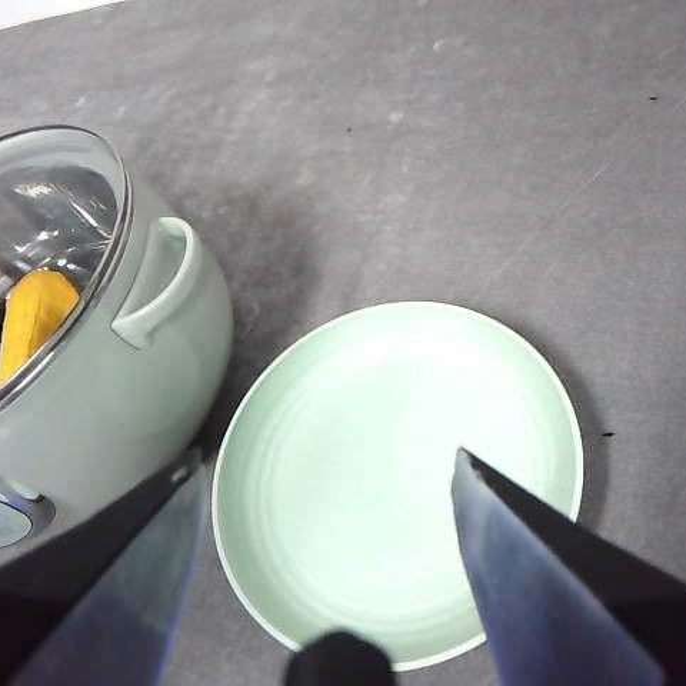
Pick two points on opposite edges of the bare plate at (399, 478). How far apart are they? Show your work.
Real span ≈ 19.7 cm
Edge pixels: (276, 637), (505, 327)
Apparent span = sqrt((505 - 276)^2 + (637 - 327)^2) = 385 px
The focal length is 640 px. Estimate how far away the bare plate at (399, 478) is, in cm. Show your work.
Depth = focal length * real span / apparent span = 640 * 19.7 / 385 = 32.7 cm
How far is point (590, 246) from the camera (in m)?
0.39
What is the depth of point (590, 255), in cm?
38.2
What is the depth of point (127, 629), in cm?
9.1
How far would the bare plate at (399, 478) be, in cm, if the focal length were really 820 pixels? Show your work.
Depth = focal length * real span / apparent span = 820 * 19.7 / 385 = 42.0 cm
